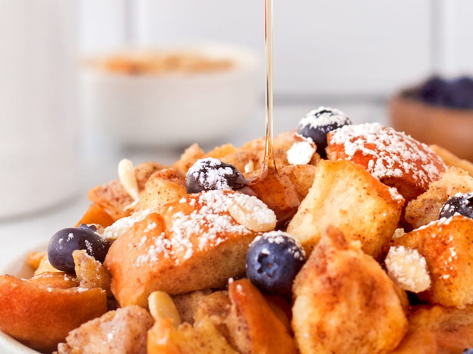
greater camera distance (the small white bowl at pixel (173, 99), the blueberry at pixel (274, 262)) = small white bowl
the toasted bread cube at pixel (424, 353) depth from viewpoint (mm) = 426
the small white bowl at pixel (173, 99) measured length (mm) = 89
the blueberry at pixel (274, 262) real width (mm) = 15
